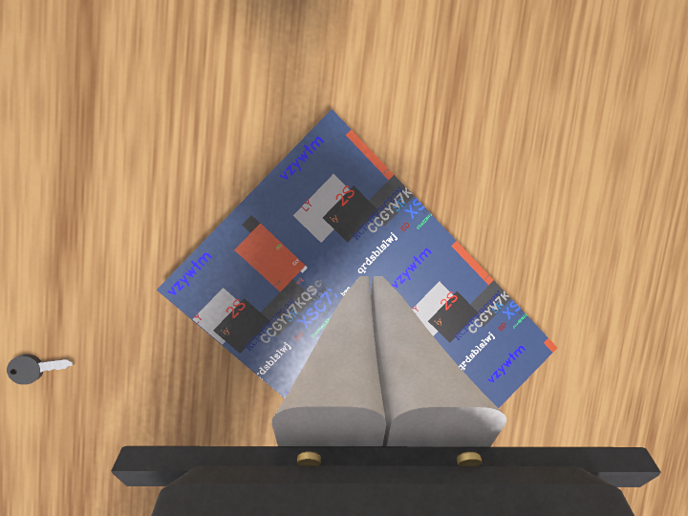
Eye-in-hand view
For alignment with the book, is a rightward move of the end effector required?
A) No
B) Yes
A

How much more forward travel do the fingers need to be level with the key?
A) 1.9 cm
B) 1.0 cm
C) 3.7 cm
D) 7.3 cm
C

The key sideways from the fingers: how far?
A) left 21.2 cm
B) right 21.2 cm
A

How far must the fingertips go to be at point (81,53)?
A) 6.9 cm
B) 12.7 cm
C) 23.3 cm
C

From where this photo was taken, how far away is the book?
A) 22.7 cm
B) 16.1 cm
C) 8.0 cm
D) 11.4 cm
A

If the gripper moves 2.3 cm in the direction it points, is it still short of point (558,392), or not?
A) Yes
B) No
A

